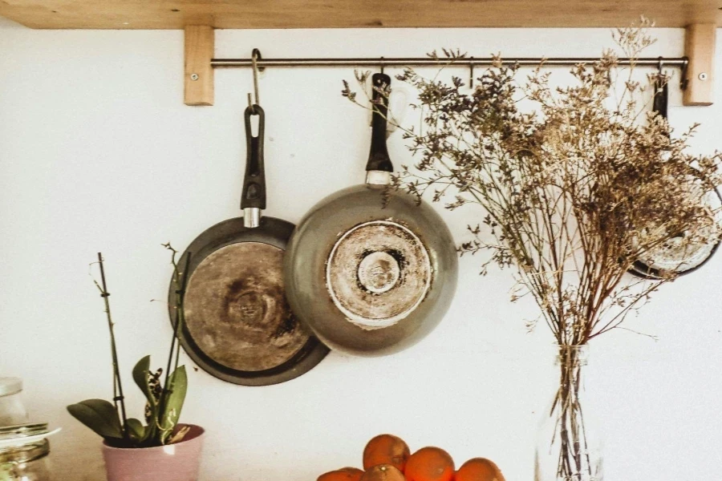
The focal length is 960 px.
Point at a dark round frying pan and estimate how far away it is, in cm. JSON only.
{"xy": [371, 259], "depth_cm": 149.2}
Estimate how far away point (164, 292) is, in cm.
161.1
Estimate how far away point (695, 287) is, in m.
1.57
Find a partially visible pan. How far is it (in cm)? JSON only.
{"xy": [243, 290], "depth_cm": 156.5}
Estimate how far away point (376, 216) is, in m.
1.50
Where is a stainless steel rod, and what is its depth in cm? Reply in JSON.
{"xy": [448, 60], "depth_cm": 155.6}
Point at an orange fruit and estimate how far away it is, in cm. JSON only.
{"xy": [386, 452], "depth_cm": 142.2}
